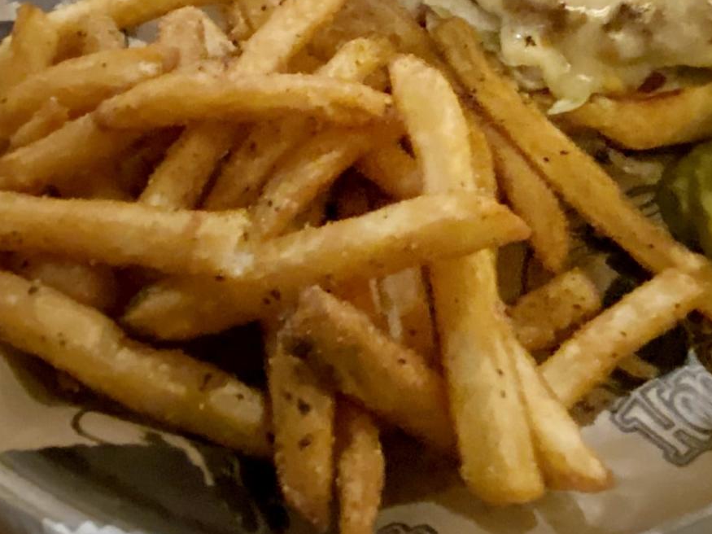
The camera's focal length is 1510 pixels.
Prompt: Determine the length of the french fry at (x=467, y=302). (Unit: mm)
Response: Roughly 86 mm at its longest.

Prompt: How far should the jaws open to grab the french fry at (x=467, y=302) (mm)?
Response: Just about 12 mm.

